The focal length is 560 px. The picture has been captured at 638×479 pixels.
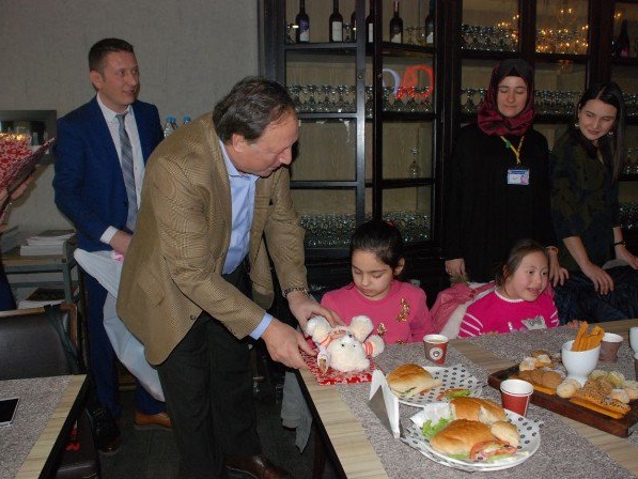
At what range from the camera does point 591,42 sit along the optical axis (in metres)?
3.50

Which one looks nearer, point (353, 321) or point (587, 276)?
point (353, 321)

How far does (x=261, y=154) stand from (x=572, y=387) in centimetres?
97

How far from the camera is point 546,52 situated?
3.46 metres

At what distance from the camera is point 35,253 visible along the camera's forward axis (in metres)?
3.01

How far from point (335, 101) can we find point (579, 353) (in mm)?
2176

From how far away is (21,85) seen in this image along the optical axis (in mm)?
3462

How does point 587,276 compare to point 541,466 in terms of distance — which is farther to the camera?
point 587,276

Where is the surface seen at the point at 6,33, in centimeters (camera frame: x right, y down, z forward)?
(-190, -125, 341)

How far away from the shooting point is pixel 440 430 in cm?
113

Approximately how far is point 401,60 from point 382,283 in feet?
5.79

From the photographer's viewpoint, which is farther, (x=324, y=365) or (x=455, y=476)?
(x=324, y=365)

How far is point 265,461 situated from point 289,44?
6.83 ft

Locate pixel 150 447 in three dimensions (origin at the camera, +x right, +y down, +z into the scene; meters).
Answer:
(-0.78, 0.96, 2.59)

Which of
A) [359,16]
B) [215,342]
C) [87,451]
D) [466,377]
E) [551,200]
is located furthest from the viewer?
[359,16]

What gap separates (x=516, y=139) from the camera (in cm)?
244

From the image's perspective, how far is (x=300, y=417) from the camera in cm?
197

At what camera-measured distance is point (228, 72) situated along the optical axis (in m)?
3.64

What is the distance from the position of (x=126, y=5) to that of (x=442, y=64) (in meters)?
1.98

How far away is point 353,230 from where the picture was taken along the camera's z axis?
328cm

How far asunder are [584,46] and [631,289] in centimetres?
195

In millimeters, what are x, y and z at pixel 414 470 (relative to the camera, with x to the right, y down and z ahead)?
(177, 431, 1033)

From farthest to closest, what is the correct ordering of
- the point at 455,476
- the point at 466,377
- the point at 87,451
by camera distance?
the point at 87,451 → the point at 466,377 → the point at 455,476
